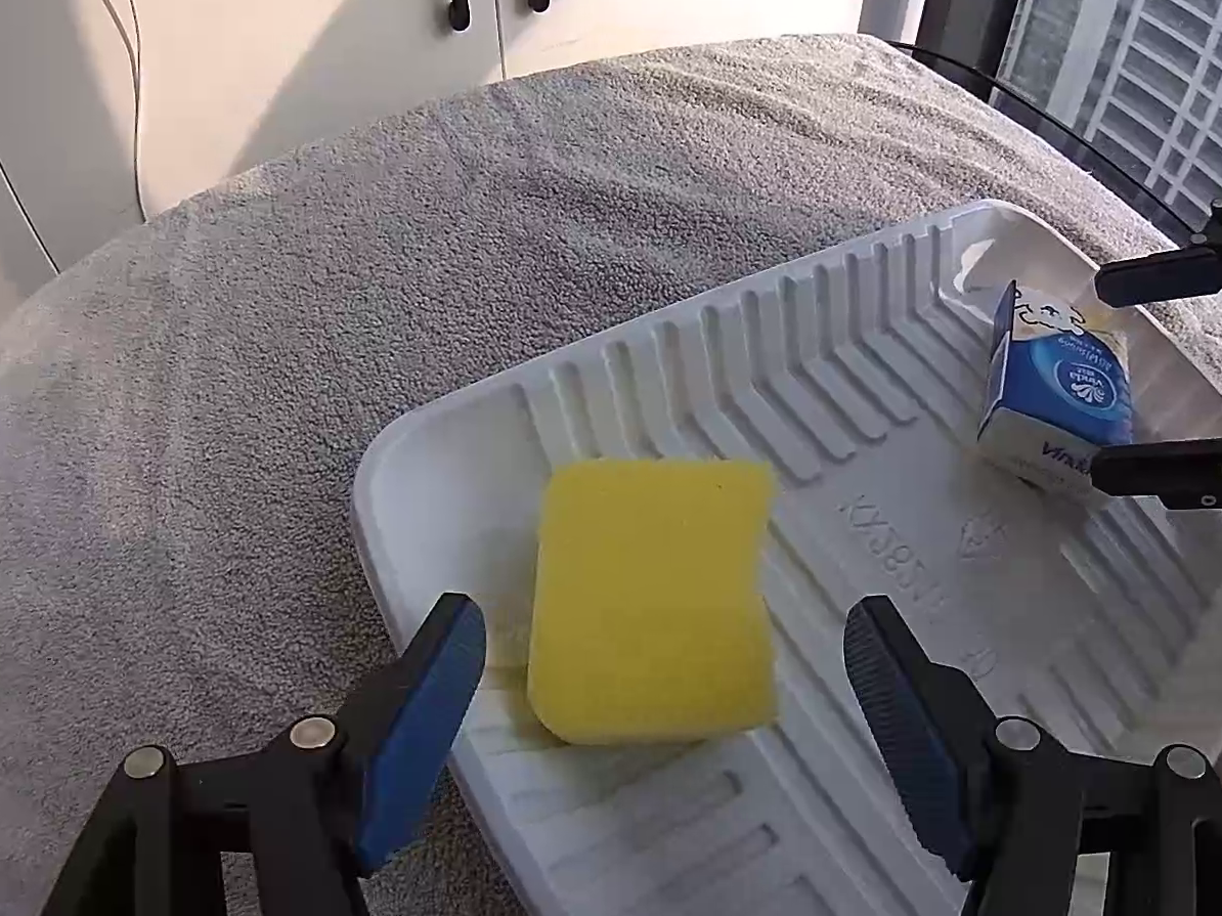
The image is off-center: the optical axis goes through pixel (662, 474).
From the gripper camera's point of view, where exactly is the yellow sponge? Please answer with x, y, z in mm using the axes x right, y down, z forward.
-2, 33, 132
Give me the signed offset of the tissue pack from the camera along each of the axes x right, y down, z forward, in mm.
126, -15, 170
